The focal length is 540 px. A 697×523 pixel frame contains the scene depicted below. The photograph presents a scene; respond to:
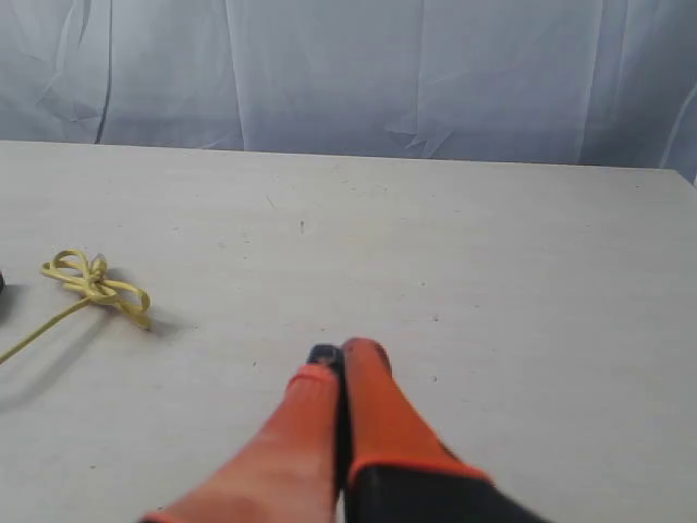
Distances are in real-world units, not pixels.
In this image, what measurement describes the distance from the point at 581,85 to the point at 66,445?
68.6cm

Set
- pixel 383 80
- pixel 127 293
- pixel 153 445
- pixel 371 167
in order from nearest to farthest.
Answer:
pixel 153 445, pixel 127 293, pixel 371 167, pixel 383 80

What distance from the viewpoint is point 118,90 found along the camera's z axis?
761mm

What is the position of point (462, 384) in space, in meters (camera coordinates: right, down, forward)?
(0.079, 0.099, 0.369)

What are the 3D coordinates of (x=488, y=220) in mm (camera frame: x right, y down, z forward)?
(148, -20, 564)

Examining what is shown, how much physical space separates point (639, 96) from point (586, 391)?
1.631 ft

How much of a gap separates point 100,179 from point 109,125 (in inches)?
7.87

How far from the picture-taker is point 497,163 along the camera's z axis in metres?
0.687

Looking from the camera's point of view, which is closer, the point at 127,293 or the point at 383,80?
the point at 127,293

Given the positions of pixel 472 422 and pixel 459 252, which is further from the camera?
pixel 459 252

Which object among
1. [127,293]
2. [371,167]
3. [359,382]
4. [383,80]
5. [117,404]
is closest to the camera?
[359,382]

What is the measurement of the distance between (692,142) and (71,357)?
77.9cm

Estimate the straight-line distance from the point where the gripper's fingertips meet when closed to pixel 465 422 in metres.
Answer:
0.249

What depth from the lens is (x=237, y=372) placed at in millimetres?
374

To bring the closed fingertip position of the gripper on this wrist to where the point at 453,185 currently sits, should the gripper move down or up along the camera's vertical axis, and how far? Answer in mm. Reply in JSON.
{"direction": "up", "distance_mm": 95}

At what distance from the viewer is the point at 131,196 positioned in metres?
0.592

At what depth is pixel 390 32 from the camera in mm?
691

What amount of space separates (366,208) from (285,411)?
0.499 metres

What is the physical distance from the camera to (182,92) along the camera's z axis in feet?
2.474

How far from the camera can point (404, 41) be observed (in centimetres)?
69.6

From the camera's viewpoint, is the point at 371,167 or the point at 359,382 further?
the point at 371,167

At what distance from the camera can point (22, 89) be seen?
0.775 meters

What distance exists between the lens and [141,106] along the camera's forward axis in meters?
0.771

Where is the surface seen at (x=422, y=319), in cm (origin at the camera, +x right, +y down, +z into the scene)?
(5.9, 6.4, 42.5)

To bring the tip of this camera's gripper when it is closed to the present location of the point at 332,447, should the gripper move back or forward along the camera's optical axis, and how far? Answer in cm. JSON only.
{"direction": "back", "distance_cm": 4.1}

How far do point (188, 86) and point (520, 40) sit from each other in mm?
444

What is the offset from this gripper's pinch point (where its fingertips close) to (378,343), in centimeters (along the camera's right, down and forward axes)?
(2.4, 4.6, 28.1)
